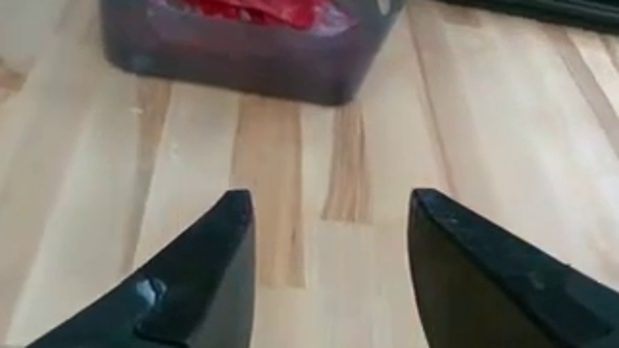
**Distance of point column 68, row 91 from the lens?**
roughly 38.3 cm

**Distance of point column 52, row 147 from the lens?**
roughly 34.8 cm

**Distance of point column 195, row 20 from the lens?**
roughly 38.1 cm

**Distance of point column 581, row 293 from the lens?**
roughly 7.2 cm

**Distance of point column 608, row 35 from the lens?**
roughly 60.7 cm

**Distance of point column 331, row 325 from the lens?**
roughly 31.5 cm

